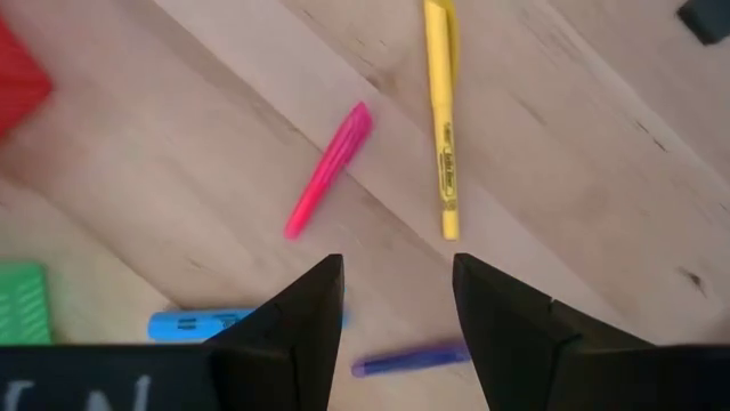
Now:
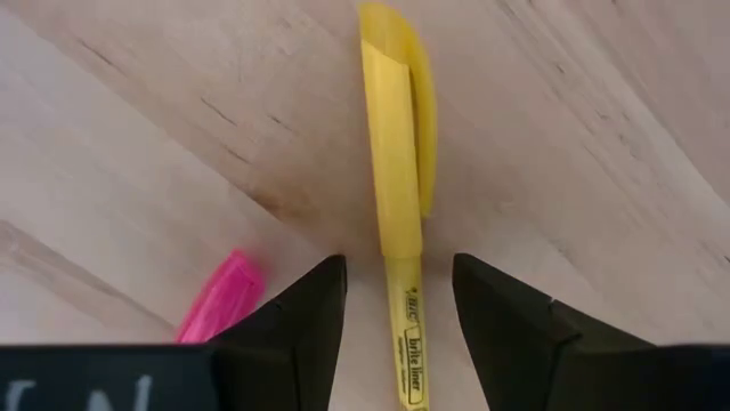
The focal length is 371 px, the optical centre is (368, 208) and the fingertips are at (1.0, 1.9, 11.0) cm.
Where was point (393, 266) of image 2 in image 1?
[438, 108]
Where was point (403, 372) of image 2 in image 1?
[442, 175]
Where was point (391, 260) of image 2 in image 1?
[437, 106]
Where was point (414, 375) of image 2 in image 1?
[448, 177]
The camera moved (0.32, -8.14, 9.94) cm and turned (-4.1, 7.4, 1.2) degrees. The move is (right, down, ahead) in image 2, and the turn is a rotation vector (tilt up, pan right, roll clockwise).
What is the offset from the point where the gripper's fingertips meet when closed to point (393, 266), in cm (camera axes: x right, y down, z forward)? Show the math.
Match in image 1: (438, 108)
Lens distortion: small
With the camera's turn undone = (438, 108) rotated by (4.1, -7.4, -1.2) degrees = (388, 80)
Disparity in y = 80 − 266 = -186 px
Pixels from centre = 80 − 208 = -128 px
Depth = (focal length × move down − pixels from centre × move ahead) ÷ disparity = (371 × (-8.14) − (-128) × 9.94) ÷ (-186) = (-3019.94 − (-1272.32)) ÷ (-186) = -1747.62 ÷ (-186) = 9.4 cm
Right of the camera = (x − centre x) × depth ÷ focal length = (393 − 368) × 9.4 ÷ 371 = 0.6 cm
Down from the camera = (y − centre y) × depth ÷ focal length = (266 − 208) × 9.4 ÷ 371 = 1.5 cm
From the fingertips = (right, down, depth) − fingertips = (0.6, 1.5, 9.4) − (1.0, 1.9, 11.0) = (-0.4, -0.4, -1.6) cm
If I closed now, would that point be between the fingertips? yes
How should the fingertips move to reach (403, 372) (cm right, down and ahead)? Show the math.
Match in image 1: (442, 175)
Lens distortion: small
With the camera's turn undone = (442, 175) rotated by (4.1, -7.4, -1.2) degrees = (393, 148)
Disparity in y = 148 − 372 = -224 px
Pixels from centre = 148 − 208 = -60 px
Depth = (focal length × move down − pixels from centre × move ahead) ÷ disparity = (371 × (-8.14) − (-60) × 9.94) ÷ (-224) = (-3019.94 − (-596.4)) ÷ (-224) = -2423.54 ÷ (-224) = 10.8 cm
Right of the camera = (x − centre x) × depth ÷ focal length = (403 − 368) × 10.8 ÷ 371 = 1.0 cm
Down from the camera = (y − centre y) × depth ÷ focal length = (372 − 208) × 10.8 ÷ 371 = 4.8 cm
From the fingertips = (right, down, depth) − fingertips = (1.0, 4.8, 10.8) − (1.0, 1.9, 11.0) = (0.0, 2.9, -0.2) cm
If I closed now, would that point be between the fingertips? no
